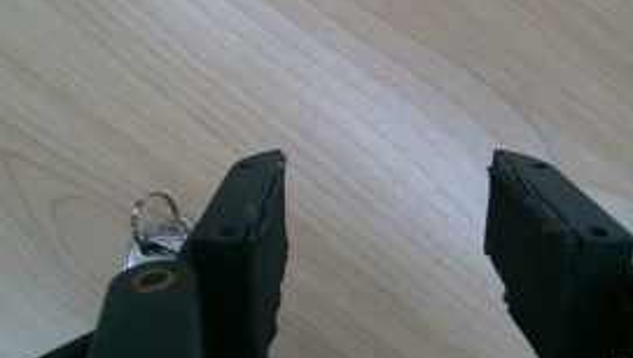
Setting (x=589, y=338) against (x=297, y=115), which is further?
(x=297, y=115)

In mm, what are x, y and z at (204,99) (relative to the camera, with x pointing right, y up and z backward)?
(-43, 31, -200)

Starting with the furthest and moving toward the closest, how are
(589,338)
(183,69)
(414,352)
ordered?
(183,69) > (414,352) > (589,338)

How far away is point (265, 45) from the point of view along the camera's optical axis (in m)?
0.202

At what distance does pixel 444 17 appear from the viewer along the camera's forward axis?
0.651ft

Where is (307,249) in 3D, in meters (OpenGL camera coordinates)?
(-0.003, -0.025, -0.187)

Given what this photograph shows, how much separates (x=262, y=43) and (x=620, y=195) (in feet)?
0.487

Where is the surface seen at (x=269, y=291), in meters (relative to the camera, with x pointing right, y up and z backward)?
(-0.007, -0.018, -0.084)

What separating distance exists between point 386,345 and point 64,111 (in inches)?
5.96

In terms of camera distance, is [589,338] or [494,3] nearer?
[589,338]

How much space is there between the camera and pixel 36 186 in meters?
0.198

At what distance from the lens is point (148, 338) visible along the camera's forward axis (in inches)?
2.33

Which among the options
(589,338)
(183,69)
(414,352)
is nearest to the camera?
(589,338)

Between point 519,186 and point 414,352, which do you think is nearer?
point 519,186

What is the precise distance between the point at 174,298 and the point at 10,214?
0.535ft

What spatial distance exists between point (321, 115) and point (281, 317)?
7.6 centimetres

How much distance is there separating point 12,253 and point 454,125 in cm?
17.2

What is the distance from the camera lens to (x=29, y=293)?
19.2 cm

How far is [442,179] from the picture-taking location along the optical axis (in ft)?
0.617

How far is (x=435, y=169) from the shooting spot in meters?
0.189

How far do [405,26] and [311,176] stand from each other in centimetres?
7.1

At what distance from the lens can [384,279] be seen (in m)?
0.184

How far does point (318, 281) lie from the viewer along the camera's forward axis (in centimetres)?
18.5
